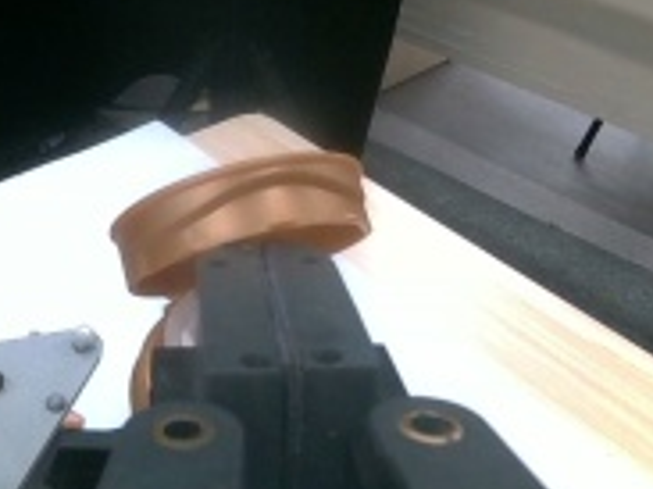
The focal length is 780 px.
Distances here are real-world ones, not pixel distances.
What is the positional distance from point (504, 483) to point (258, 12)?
4.243 feet

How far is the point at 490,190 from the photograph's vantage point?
5.987 ft

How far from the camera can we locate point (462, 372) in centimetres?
44.0

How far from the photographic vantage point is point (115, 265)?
48.0cm

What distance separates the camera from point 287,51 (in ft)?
4.542

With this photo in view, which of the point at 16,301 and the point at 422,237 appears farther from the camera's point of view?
the point at 422,237

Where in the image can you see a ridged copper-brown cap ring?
[240,237]

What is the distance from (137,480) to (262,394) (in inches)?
0.87

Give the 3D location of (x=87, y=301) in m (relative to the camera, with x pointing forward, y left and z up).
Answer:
(0.452, 0.144, -0.035)

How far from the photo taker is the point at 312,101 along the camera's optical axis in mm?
1511

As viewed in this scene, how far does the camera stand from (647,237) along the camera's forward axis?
67.01 inches

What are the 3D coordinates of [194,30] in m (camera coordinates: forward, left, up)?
(1.210, 0.209, 0.337)

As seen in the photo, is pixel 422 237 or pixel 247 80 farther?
pixel 247 80

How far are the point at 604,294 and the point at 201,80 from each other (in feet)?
2.892

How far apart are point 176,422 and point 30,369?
3.81 inches

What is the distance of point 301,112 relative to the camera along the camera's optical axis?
1.507m

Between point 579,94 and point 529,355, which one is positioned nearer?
point 529,355

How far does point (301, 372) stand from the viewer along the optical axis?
0.270 feet
